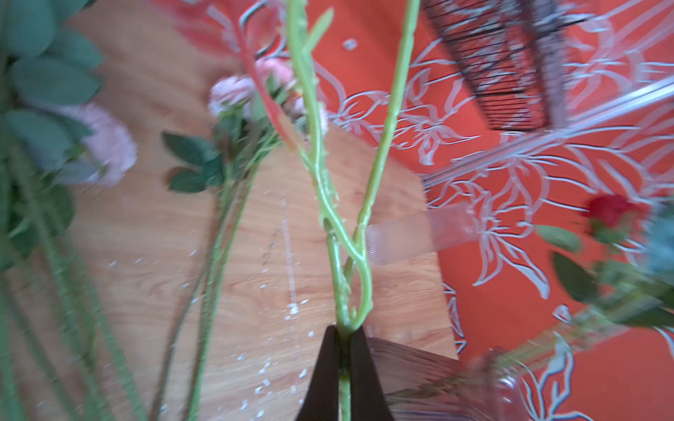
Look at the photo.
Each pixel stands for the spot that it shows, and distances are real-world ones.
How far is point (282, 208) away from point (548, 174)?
roughly 73.5 centimeters

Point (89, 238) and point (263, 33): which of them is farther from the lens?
point (263, 33)

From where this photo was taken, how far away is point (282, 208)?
roughly 37.0 centimeters

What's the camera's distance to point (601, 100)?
roughly 58.1 centimeters

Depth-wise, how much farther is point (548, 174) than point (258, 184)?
roughly 30.6 centimeters

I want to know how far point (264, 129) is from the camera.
roughly 33.3 centimeters

